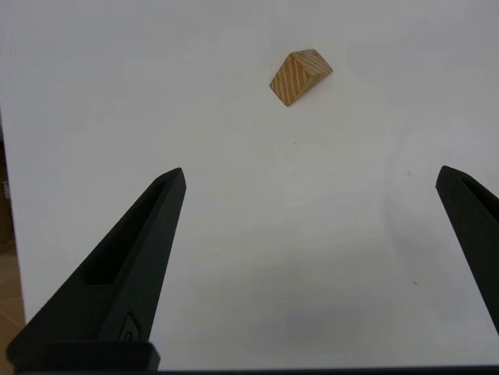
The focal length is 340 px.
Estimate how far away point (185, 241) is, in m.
0.266
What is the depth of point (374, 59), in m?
0.268
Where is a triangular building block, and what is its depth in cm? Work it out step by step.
Location: (300, 75)
Edge pixels: (274, 93), (320, 55)
Span in the image = √((320 − 274)² + (93 − 55)²) = 60 px
Real span ≈ 4.7 cm
Depth = focal length × real span ÷ span in the image = 340 × 4.7 ÷ 60 = 26.6 cm
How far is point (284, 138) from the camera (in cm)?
26.7
